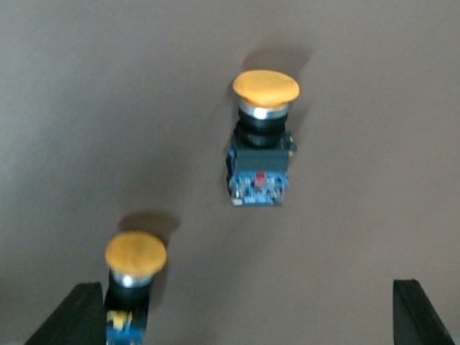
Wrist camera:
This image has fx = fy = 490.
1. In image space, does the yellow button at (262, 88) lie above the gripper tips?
yes
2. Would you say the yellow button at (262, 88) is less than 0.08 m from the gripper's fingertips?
no
